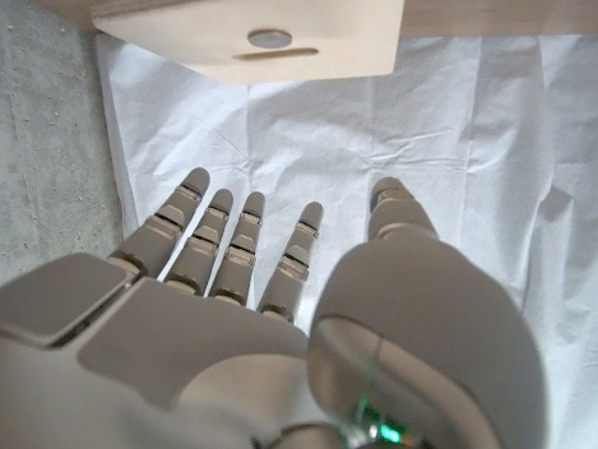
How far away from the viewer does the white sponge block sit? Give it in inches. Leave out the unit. no white sponge block in this image
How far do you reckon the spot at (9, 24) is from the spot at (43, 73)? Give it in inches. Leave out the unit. 2.3
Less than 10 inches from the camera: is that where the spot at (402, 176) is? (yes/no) no
